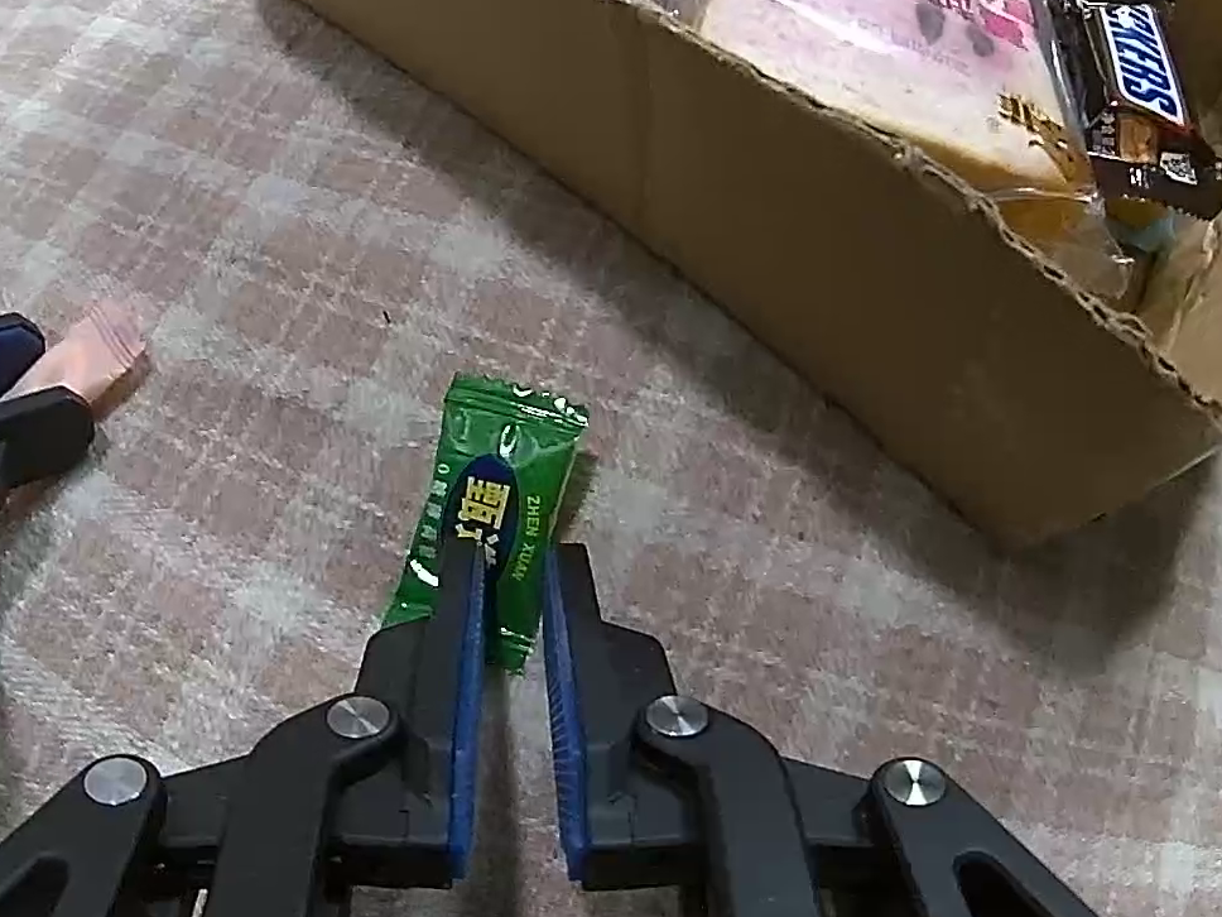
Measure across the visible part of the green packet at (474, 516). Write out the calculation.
Physical span: about 2.1 cm
Edge pixels: (425, 503), (549, 537)
Apparent span = sqrt((549 - 425)^2 + (537 - 503)^2) = 129 px
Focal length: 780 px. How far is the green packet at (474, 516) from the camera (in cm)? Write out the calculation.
Distance = focal length * physical span / apparent span = 780 * 2.1 / 129 = 12.7 cm
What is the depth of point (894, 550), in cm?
12.5
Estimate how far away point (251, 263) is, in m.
0.16
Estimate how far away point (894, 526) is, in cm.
12.7
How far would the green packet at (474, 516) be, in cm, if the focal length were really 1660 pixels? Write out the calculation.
Distance = focal length * physical span / apparent span = 1660 * 2.1 / 129 = 27.0 cm
